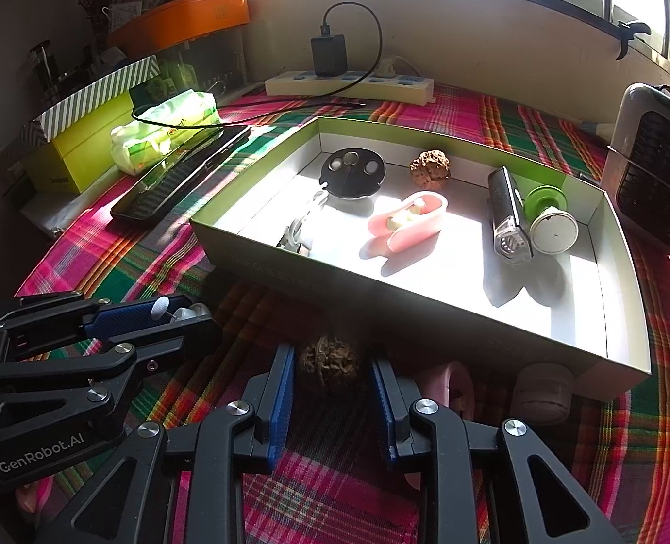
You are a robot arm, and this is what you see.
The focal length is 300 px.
the shallow green-rimmed cardboard box near (427, 307) depth estimate - 106 mm
depth at the wrinkled brown walnut near (329, 361) - 107 mm
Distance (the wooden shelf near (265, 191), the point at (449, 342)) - not found
